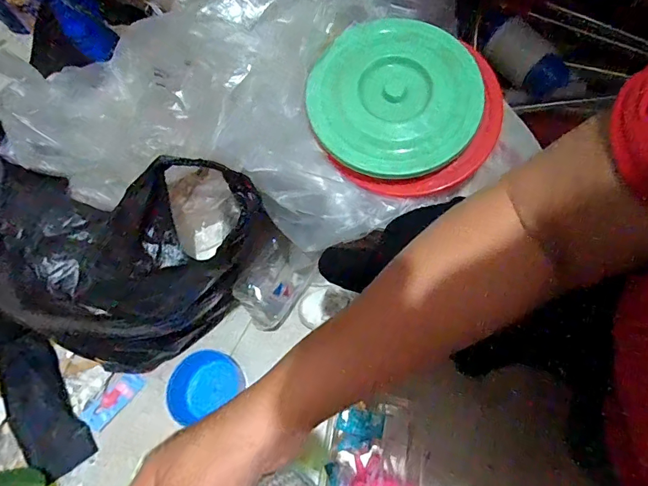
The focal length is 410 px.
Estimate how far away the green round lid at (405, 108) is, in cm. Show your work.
Endpoints: (304, 96), (485, 95)
Real size ≈ 22.9 cm
Size in the image = sqrt((485 - 304)^2 + (96 - 95)^2) = 181 px
Depth = focal length * real size / size in the image = 410 * 22.9 / 181 = 51.9 cm
